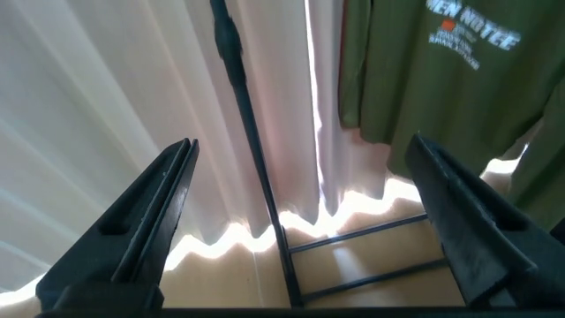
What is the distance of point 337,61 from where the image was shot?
62.6 centimetres

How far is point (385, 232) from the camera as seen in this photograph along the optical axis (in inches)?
39.76

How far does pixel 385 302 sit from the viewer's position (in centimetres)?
86.1

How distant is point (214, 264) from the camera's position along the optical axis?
1.057 metres

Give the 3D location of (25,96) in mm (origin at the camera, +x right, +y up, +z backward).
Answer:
(-490, 121, -552)

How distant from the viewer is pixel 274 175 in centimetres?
93.3

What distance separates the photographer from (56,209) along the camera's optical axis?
2.596 ft

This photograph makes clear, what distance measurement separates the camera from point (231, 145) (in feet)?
2.441

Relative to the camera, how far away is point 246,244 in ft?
3.557

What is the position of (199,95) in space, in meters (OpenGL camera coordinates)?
(-0.174, 0.139, -0.632)

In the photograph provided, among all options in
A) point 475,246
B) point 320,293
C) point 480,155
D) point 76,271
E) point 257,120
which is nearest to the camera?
point 76,271

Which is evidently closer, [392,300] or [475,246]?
[475,246]

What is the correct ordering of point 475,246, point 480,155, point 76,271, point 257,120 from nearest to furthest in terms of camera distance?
point 76,271 < point 475,246 < point 480,155 < point 257,120

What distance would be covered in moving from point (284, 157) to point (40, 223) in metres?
0.733

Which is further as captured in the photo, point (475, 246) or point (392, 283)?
point (392, 283)

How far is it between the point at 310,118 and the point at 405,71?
243 mm

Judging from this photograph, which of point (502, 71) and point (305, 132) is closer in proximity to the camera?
point (502, 71)

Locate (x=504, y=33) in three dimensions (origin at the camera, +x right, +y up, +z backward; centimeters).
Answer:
(30.9, 17.3, -39.0)

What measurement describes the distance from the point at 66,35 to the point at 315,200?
0.774 metres

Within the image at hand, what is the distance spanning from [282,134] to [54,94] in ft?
1.669

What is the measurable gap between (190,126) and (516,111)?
629mm

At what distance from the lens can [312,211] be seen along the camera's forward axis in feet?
3.367

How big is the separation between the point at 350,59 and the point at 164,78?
402mm
